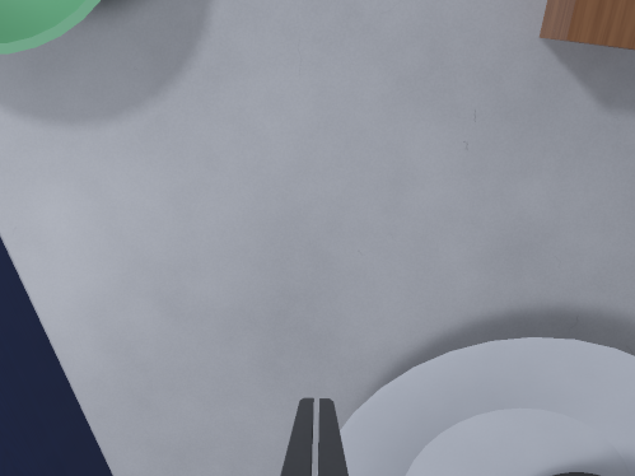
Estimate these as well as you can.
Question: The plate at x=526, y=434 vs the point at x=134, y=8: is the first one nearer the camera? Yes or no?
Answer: No.

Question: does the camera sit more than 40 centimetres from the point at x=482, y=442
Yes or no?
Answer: No.

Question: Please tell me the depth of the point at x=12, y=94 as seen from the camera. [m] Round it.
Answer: Approx. 0.22 metres.

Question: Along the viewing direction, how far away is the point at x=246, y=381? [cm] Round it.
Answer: Approx. 25 centimetres.

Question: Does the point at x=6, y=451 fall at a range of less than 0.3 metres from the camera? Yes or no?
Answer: No.

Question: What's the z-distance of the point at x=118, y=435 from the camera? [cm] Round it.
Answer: Approx. 26 centimetres.

